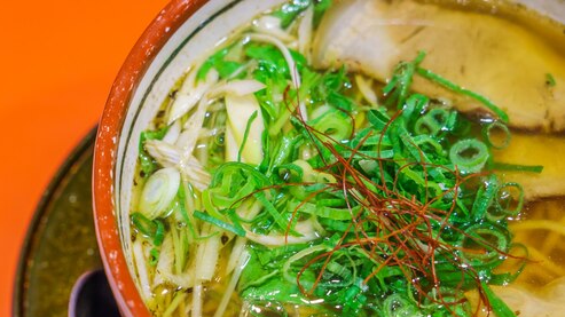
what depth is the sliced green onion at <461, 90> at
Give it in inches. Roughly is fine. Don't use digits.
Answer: Fifteen inches
